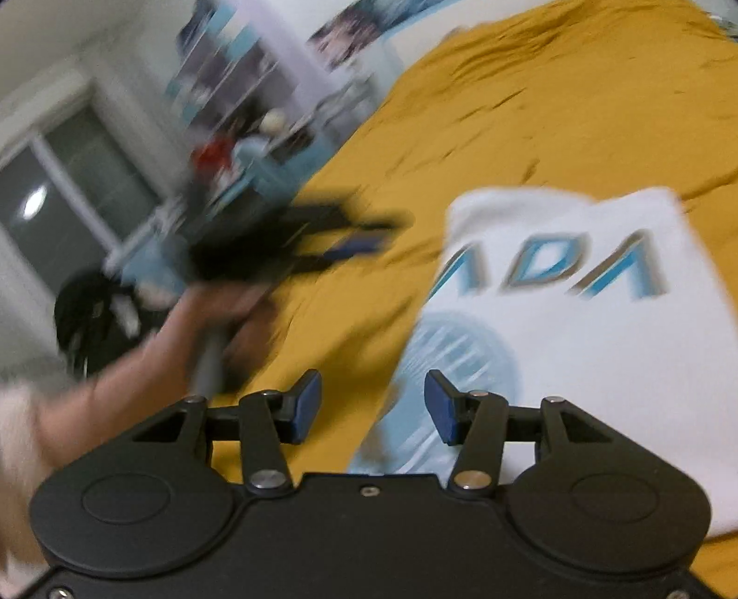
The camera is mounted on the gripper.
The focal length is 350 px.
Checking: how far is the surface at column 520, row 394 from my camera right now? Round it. 18cm
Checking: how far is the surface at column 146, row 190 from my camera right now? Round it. 214cm
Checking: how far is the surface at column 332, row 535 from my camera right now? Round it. 5cm
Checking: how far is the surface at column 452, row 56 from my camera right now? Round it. 114cm
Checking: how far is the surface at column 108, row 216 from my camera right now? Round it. 186cm
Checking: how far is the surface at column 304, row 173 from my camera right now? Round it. 201cm
